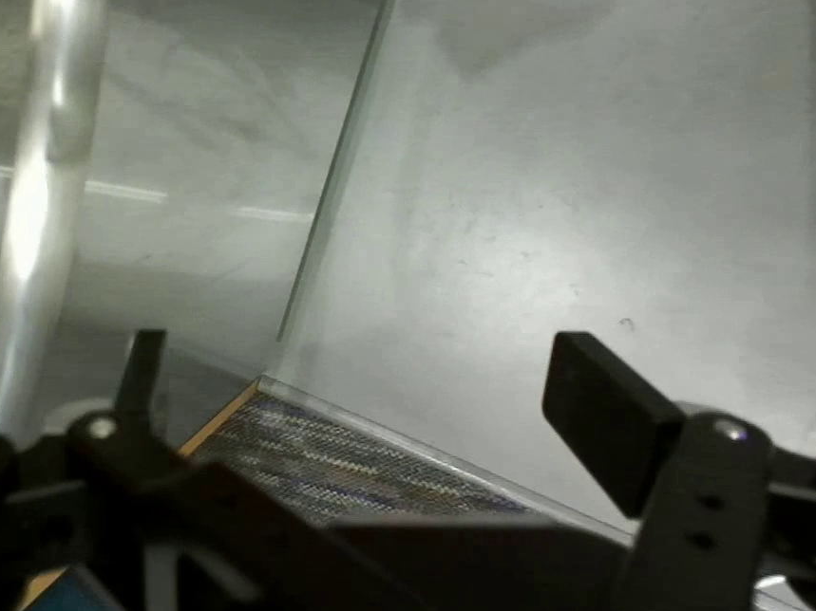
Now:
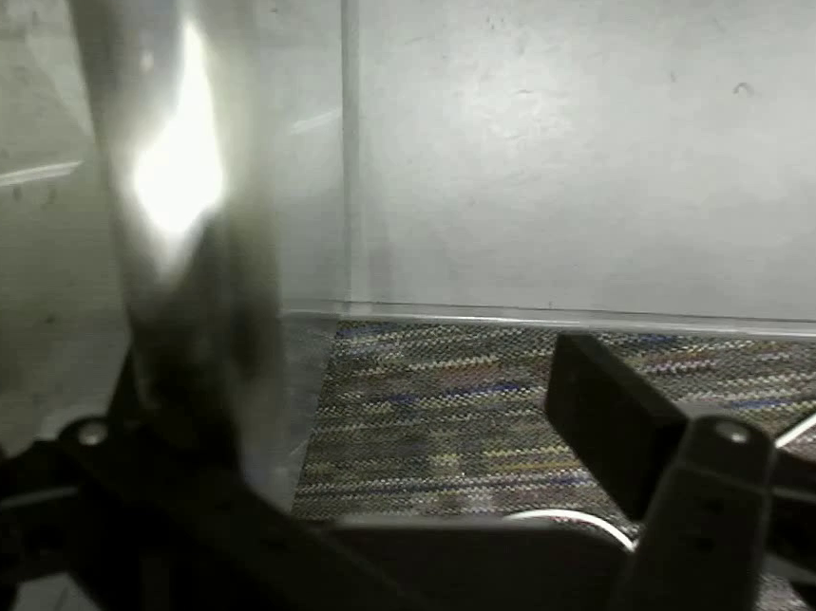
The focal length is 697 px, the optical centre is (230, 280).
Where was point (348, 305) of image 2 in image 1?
[272, 381]
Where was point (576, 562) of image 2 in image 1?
on the gripper
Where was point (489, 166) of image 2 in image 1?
[418, 310]
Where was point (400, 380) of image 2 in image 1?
[293, 462]
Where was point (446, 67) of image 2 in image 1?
[409, 221]
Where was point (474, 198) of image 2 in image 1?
[399, 332]
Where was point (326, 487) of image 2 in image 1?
hidden
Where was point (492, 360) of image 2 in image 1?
[372, 472]
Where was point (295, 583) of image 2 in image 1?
on the gripper
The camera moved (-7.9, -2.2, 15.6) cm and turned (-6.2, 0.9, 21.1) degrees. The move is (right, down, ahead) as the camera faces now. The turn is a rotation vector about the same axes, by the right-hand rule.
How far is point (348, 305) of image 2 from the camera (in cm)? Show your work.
In image 1: (272, 381)
Lens distortion: small
With the camera's turn undone = (272, 381) rotated by (6.2, -0.9, -21.1) degrees = (281, 287)
Disparity in x = 281 - 348 = -67 px
Pixels from centre = 281 - 230 = 51 px
Depth = (focal length · move right - pixels from centre · move ahead) / disparity = (697 · (-7.9) - 51 · 15.6) / (-67) = (-5506.3 - 795.6) / (-67) = -6301.9 / (-67) = 94.1 cm
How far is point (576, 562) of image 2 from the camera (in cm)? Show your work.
In image 1: it moves with the camera, so can't triangulate
Depth ≈ 8.9 cm
